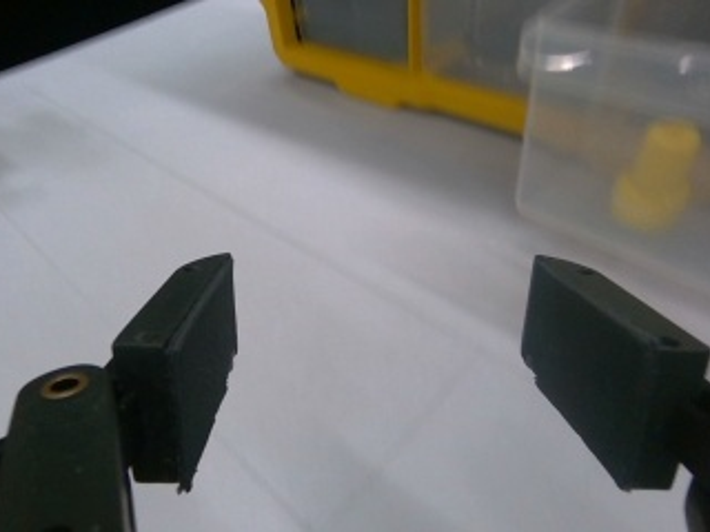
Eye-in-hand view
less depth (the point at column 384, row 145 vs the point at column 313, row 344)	point at column 313, row 344
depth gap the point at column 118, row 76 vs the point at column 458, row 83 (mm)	132
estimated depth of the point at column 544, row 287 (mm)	96
